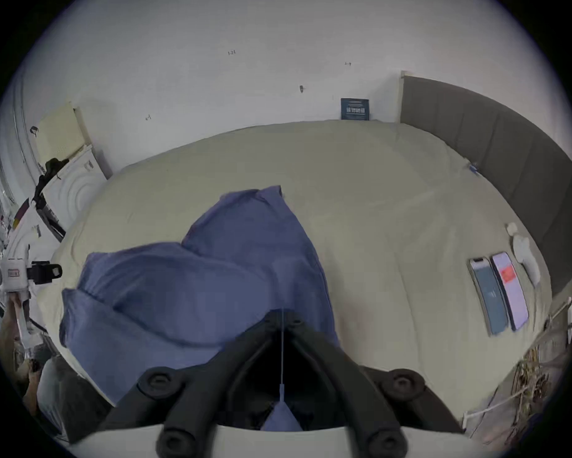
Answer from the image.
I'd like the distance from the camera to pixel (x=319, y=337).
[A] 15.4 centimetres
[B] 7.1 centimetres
[B] 7.1 centimetres
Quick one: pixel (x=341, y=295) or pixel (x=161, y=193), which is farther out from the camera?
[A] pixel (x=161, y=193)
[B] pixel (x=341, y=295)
[A] pixel (x=161, y=193)
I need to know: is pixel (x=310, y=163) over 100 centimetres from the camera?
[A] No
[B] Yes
[A] No
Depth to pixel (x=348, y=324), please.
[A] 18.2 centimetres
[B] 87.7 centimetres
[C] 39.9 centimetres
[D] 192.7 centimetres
[A] 18.2 centimetres
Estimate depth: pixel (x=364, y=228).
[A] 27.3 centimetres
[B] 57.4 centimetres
[A] 27.3 centimetres
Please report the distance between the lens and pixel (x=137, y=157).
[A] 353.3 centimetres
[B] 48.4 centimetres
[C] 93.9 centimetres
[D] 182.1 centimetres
[C] 93.9 centimetres
